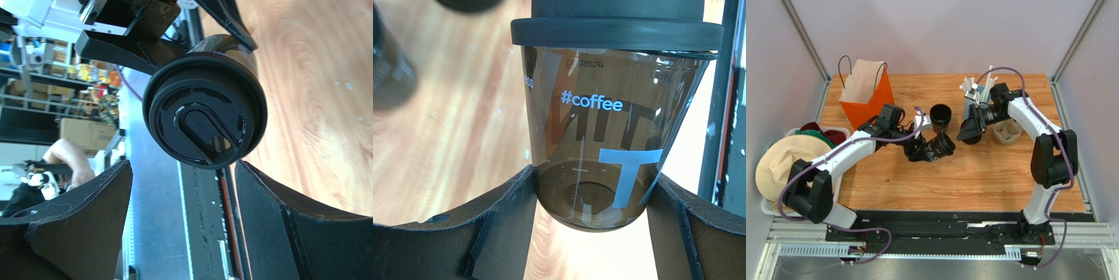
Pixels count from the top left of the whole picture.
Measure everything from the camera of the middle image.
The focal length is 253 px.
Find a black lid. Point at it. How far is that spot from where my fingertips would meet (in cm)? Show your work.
Where the fingertips would meet: pixel (592, 174), depth ≈ 14.9 cm
Black lid: pixel (615, 32), depth ≈ 7.2 cm
Forward = object depth - fingertip depth = 7.2 - 14.9 = -7.7 cm
Right of the fingertips ≈ 0.7 cm
Down from the fingertips ≈ -5.0 cm
Total distance = √(forward² + right² + down²) = √((-7.7)² + 0.7² + (-5.0)²) = 9.2 cm
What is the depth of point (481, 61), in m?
0.27
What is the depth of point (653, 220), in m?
0.13
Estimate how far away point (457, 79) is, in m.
0.26
